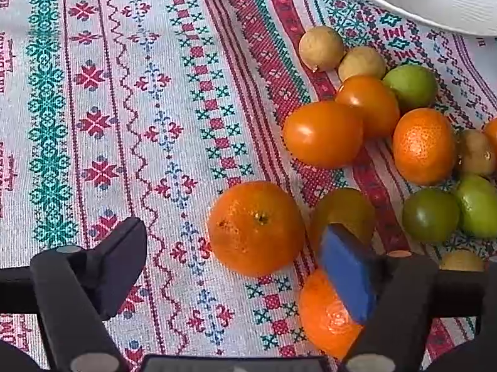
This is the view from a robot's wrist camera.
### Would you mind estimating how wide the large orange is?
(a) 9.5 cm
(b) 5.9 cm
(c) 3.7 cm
(c) 3.7 cm

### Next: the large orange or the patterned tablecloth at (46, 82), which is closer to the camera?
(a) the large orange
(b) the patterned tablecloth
(a) the large orange

